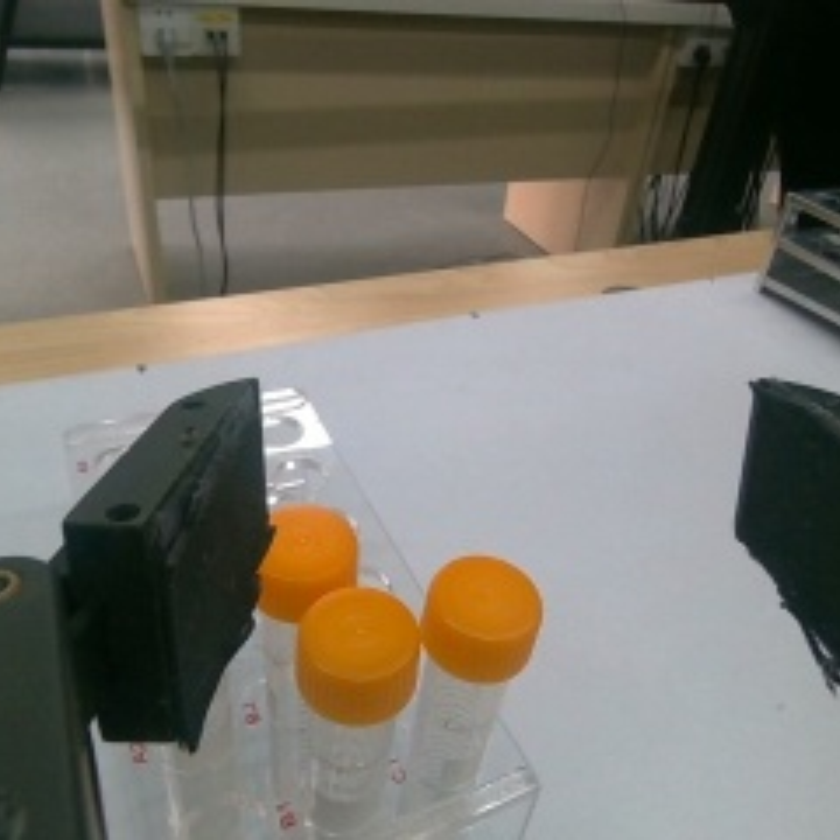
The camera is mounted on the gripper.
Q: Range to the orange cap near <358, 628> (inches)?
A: It's about 5.0 inches away.
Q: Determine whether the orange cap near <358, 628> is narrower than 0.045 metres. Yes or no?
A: yes
